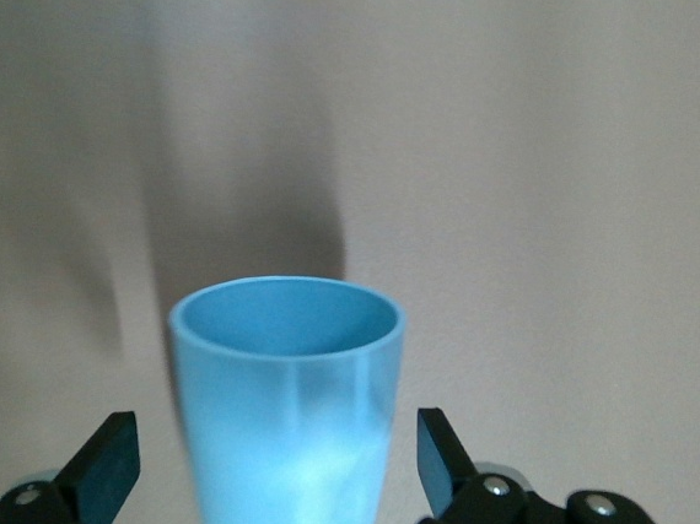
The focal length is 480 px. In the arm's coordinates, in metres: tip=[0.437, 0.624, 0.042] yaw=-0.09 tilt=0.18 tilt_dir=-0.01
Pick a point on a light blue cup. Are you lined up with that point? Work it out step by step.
Light blue cup: at (289, 360)
Going straight down, the gripper lands at: (278, 418)
Offset right in the picture ≈ 0.000 m
Offset up in the picture ≈ 0.031 m
Picture right, in the arm's axes = (cos(yaw), sin(yaw)) = (cos(-0.09), sin(-0.09)) = (0.996, -0.090)
Picture up, in the arm's axes = (-sin(yaw), cos(yaw)) = (0.090, 0.996)
Move = offset right × picture right + offset up × picture up = 0.000 × (0.996, -0.090) + 0.031 × (0.090, 0.996) = (0.003, 0.031) m
Target = tip + move = (0.437, 0.624) + (0.003, 0.031) = (0.440, 0.655) m
Length of the move = √(0.003² + 0.031²) = 0.031 m
Lined up (within 0.02 m)? 0.031 ≥ 0.02, so no
